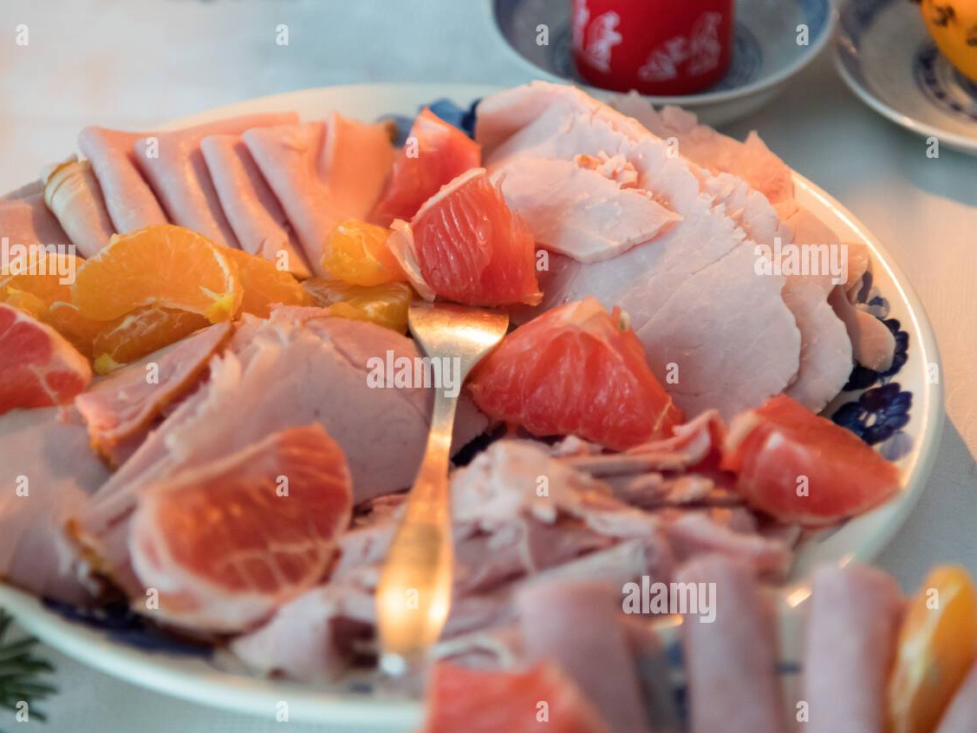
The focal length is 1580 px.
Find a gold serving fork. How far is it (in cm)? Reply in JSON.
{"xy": [429, 492], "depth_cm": 48.7}
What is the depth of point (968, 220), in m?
0.659
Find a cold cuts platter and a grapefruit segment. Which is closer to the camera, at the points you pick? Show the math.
Cold cuts platter: pixel (368, 448), depth ≈ 52.5 cm
Grapefruit segment: pixel (243, 529), depth ≈ 45.6 cm
Compare the depths: 45.6 < 52.5
Closer: grapefruit segment
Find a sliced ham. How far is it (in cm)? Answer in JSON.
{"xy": [666, 270], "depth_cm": 57.5}
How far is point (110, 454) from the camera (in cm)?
50.6
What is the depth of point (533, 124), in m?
0.637
